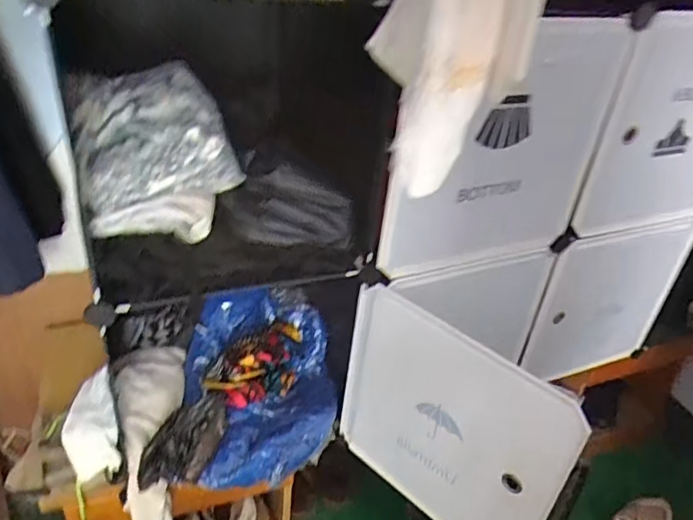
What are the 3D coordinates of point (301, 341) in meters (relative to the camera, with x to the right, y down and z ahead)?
(-0.085, 0.153, 1.069)

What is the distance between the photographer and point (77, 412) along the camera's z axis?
0.921 metres

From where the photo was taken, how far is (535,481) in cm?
74.0

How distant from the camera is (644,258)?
1.112m

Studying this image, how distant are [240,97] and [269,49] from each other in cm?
18.4

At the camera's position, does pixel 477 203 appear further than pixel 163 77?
Yes

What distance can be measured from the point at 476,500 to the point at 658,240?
0.627 meters

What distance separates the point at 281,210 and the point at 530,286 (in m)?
0.479

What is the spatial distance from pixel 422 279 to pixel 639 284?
566mm

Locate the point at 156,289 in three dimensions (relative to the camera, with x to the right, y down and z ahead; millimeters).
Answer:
(-235, 37, 704)

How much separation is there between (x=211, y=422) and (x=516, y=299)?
1.839 ft

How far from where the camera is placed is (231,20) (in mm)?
823

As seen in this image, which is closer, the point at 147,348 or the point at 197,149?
the point at 197,149

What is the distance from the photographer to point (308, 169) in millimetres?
1028

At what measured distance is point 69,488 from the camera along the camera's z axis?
2.923ft

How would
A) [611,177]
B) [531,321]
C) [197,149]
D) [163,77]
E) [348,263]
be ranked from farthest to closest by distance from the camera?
[531,321]
[611,177]
[348,263]
[163,77]
[197,149]

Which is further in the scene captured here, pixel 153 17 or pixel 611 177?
pixel 611 177

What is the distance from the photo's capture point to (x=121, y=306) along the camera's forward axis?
71.0 centimetres

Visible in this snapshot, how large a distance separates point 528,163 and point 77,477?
0.833 metres

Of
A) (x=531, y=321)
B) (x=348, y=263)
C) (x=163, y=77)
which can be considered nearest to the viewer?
(x=163, y=77)

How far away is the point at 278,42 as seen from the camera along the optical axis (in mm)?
776

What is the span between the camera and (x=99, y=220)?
0.678 metres

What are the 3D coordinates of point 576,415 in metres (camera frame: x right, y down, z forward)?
(0.270, 0.183, 0.668)
